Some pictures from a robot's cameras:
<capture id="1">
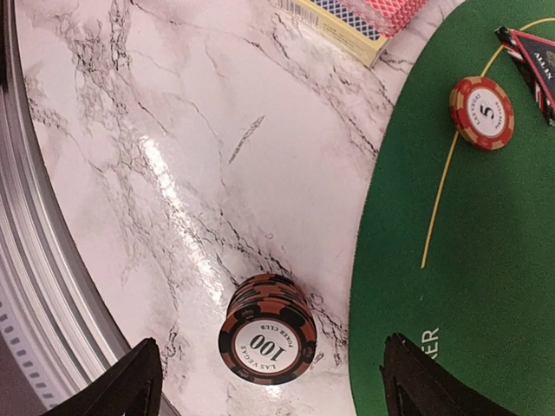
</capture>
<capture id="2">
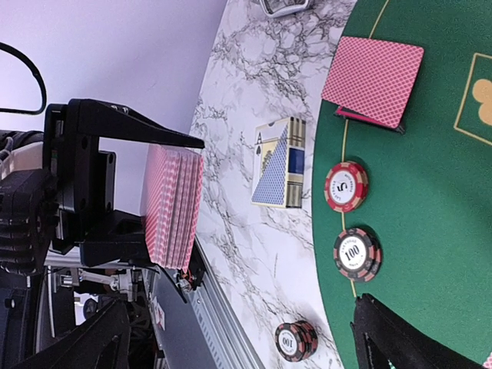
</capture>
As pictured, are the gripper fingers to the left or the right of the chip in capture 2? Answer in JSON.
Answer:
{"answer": "left"}
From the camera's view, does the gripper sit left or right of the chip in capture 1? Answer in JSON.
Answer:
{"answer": "left"}
